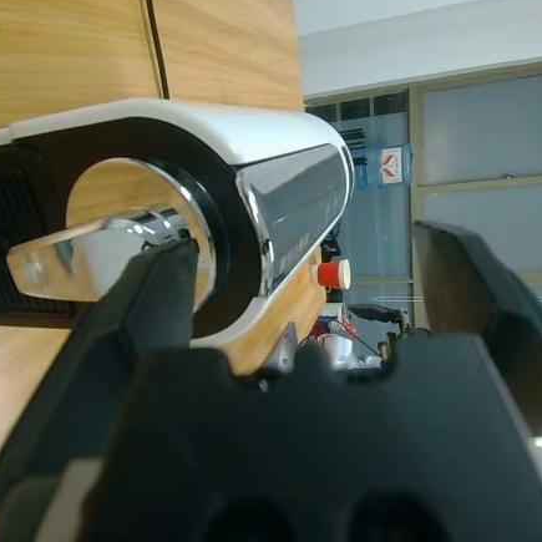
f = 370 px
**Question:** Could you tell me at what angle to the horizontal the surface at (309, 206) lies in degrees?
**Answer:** 2°

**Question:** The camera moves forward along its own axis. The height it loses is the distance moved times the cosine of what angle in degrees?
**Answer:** 67°

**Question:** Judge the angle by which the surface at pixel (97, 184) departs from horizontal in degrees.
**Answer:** 85°

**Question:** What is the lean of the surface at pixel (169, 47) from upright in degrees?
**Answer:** 90°

